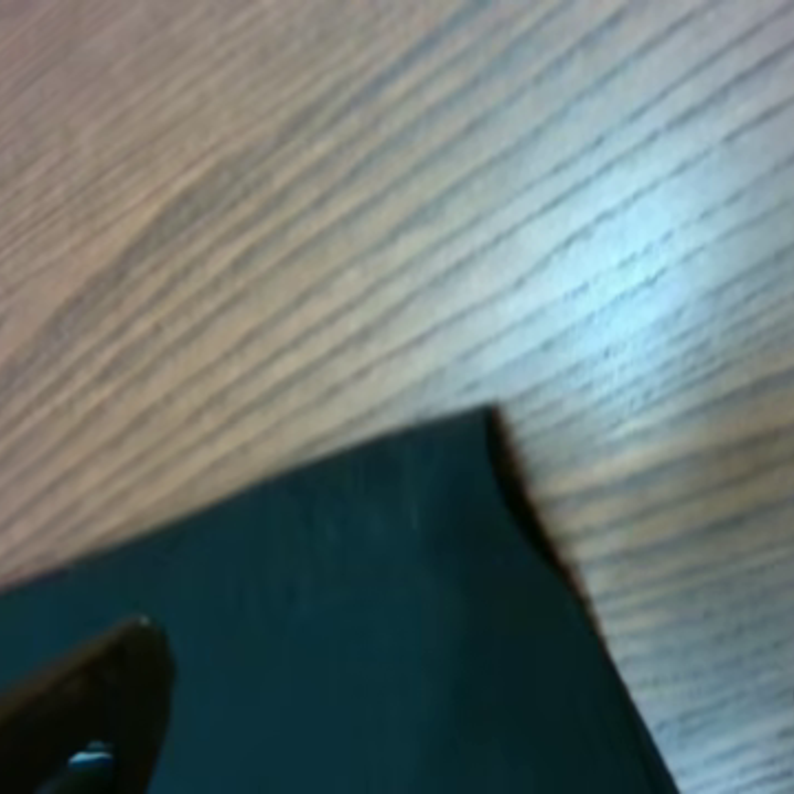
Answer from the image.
The along-axis distance from the fingertips to the dark fabric at (395, 669) works out to 8.2 centimeters.
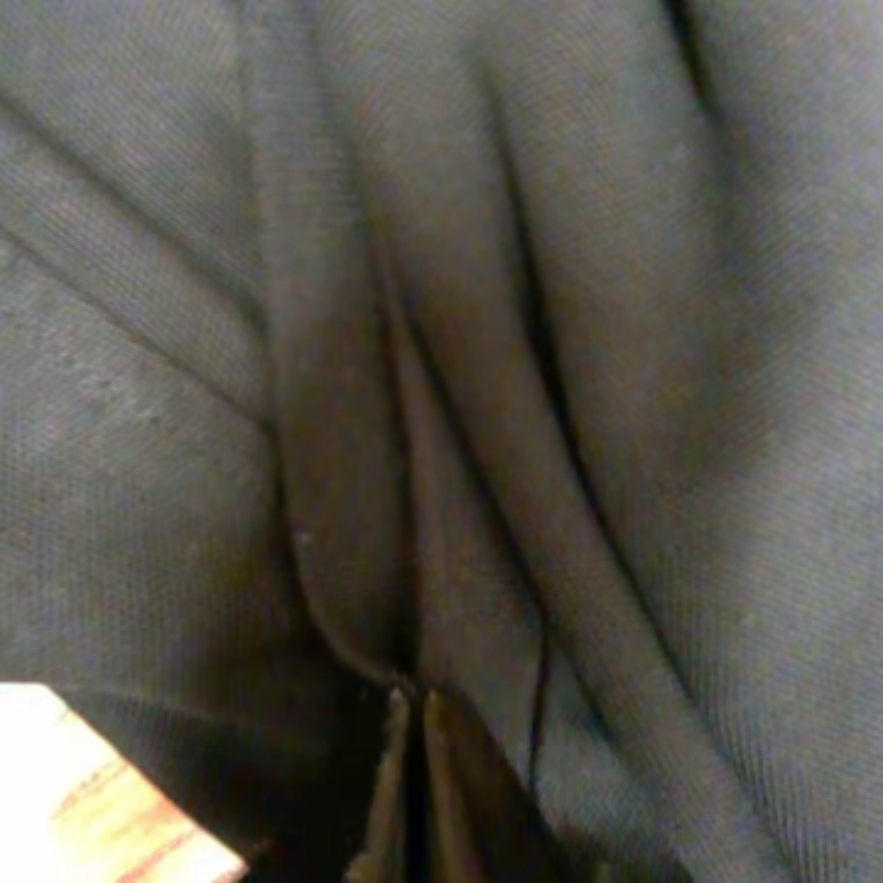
The along-axis distance from the fingertips to the fabric at (558, 356) works out to 1.9 centimeters.
